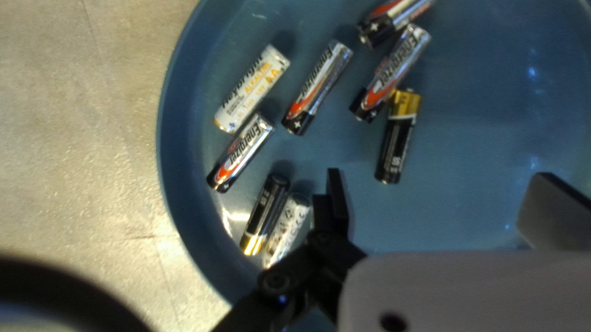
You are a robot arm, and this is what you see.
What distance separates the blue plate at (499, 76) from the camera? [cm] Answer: Its depth is about 16.8 cm.
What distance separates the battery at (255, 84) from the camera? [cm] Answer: Its depth is about 16.0 cm.
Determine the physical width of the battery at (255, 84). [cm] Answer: 1.4 cm, roughly.
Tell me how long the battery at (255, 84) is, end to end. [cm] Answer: Maybe 4.8 cm.
